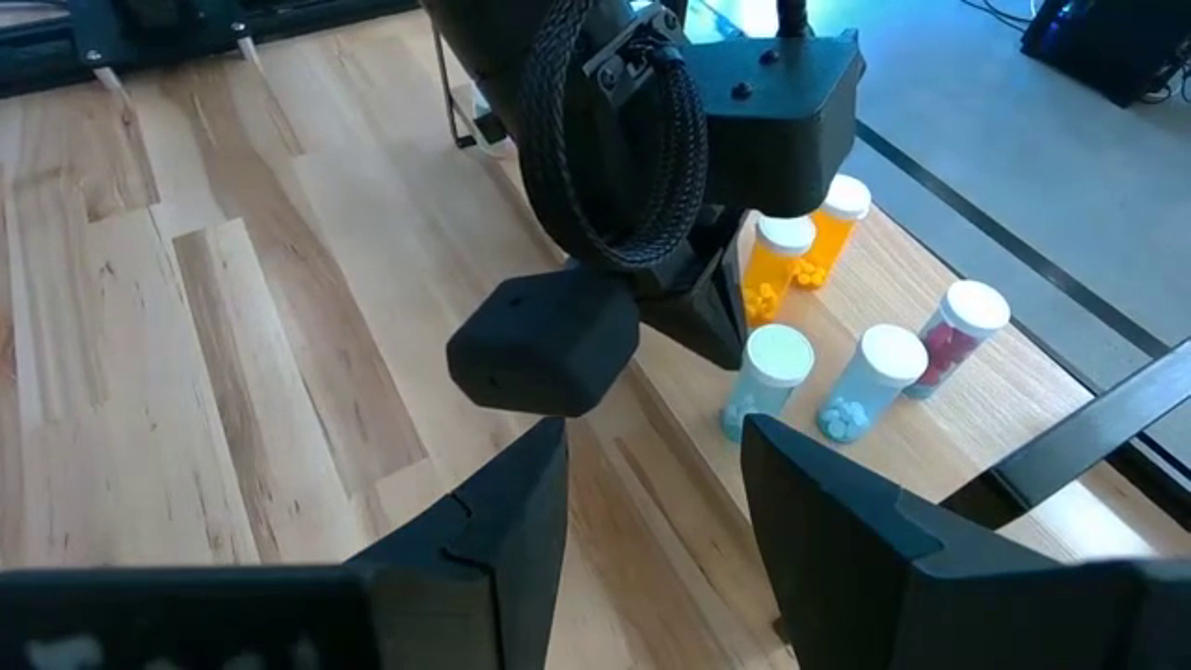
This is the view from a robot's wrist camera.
[request] Assess: is the white cap at pixel <778, 352> too wide for a finger spread of 10 mm?
[reply] Yes.
[request] what move in the camera's directions, left/right, up/down and forward/back, gets the bottle at pixel <886, 363> to where the white cap at pixel <778, 352> is? (Unit: mm)
[reply] Left: 43 mm, then up: 4 mm, then back: 0 mm.
